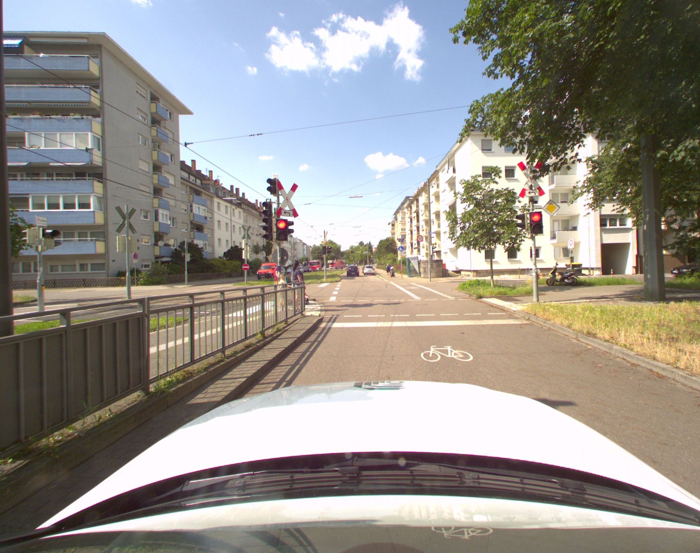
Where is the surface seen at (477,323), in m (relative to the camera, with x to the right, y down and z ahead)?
(3.13, 1.13, 7.33)

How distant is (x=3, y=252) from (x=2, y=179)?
1.58 ft

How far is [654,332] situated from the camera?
5.14 metres

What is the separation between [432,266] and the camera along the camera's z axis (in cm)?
2951

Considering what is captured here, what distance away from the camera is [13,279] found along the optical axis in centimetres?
231

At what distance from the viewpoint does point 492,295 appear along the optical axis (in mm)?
12608

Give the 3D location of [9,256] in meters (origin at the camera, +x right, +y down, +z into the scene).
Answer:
(-2.31, -0.14, 2.32)

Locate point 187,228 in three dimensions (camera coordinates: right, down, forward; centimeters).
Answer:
(-2339, -705, 4699)

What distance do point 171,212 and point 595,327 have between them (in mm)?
45166

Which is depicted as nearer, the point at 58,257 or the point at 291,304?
the point at 291,304

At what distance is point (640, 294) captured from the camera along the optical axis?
1011 centimetres

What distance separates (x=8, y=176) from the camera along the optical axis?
7.43ft

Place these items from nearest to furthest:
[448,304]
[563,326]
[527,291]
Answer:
[563,326] → [448,304] → [527,291]

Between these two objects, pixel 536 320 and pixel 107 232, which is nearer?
pixel 536 320

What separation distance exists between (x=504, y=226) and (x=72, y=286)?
36.6 meters

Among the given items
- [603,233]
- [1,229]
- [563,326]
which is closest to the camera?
[1,229]

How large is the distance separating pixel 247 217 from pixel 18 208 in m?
73.4

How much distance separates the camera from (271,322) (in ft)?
21.9

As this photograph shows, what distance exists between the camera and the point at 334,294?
16.1 metres

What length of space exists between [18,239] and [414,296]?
42.7ft

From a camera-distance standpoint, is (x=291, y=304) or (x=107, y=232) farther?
(x=107, y=232)

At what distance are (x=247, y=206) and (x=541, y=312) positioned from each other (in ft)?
243

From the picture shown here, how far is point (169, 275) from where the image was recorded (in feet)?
110
